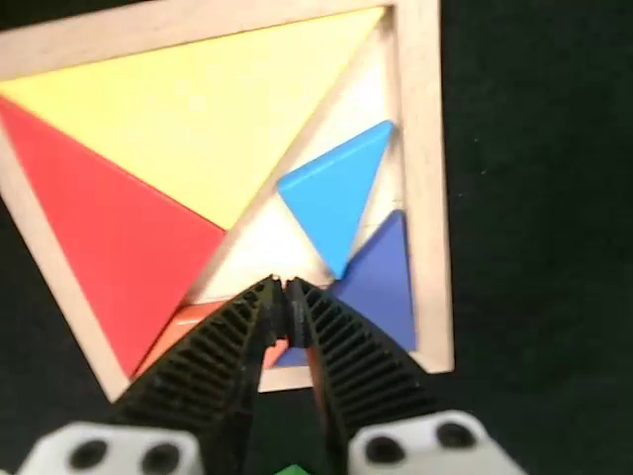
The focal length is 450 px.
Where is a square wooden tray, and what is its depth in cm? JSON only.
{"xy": [424, 197], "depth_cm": 12.7}
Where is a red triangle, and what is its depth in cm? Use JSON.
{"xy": [99, 238], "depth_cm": 13.2}
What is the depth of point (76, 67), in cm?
11.1
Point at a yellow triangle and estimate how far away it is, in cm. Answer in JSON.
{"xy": [197, 120], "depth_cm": 11.7}
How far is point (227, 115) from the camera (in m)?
0.117
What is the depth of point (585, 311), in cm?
15.0
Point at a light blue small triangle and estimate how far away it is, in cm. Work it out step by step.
Position in the image: (330, 193)
Endpoints: (289, 173), (369, 201)
Size in pixels = √((369 - 289)² + (201 - 173)²) = 85 px
Real size ≈ 2.4 cm
Depth = focal length × real size / size in pixels = 450 × 2.4 / 85 = 12.7 cm
